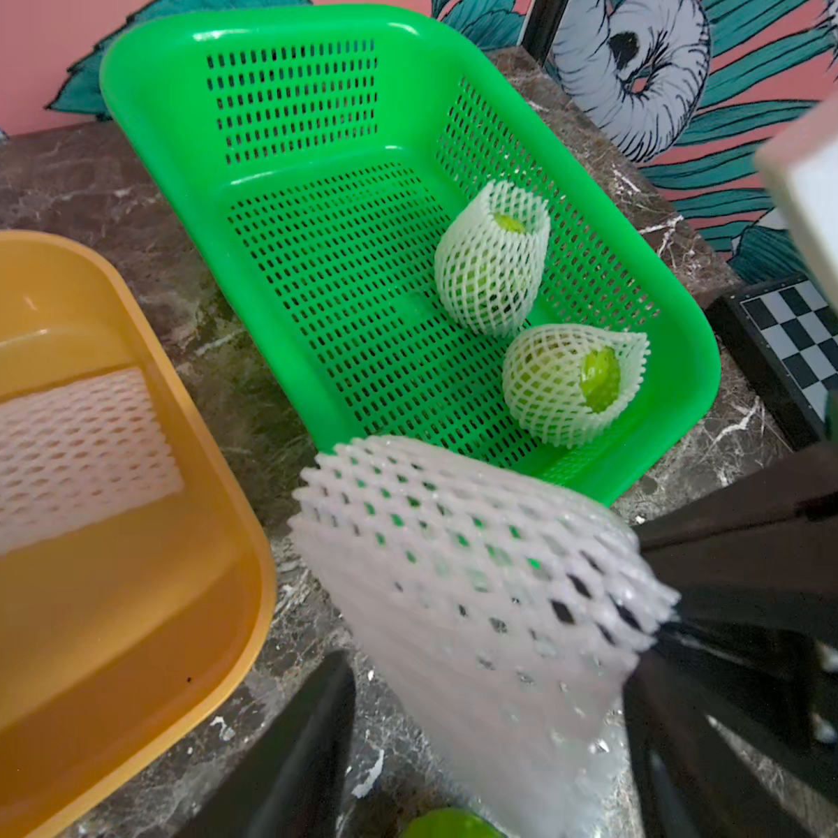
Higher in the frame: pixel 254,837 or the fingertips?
The fingertips are higher in the frame.
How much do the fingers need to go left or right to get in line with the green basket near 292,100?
That's 146 millimetres to the left.
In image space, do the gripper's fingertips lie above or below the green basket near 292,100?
In the photo, the gripper's fingertips are below the green basket near 292,100.
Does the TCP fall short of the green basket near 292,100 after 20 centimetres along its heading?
yes
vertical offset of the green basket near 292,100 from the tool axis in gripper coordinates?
Move 121 millimetres up.
